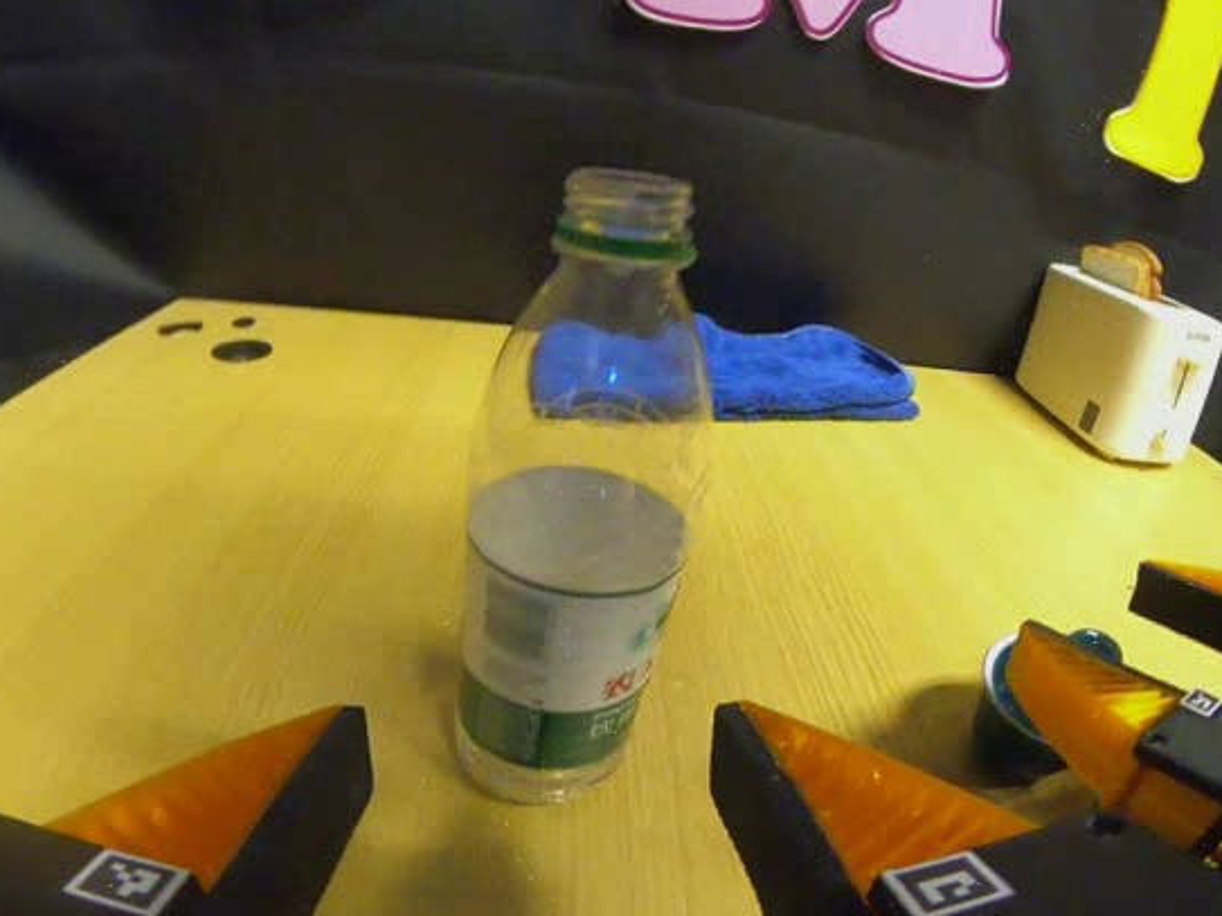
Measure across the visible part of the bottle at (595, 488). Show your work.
Real size ≈ 5.6 cm
Endpoints: (471, 473), (694, 501)
Size in pixels = √((694 − 471)² + (501 − 473)²) = 225 px
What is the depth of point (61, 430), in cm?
41.5
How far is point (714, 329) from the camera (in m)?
0.621
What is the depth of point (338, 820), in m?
0.124
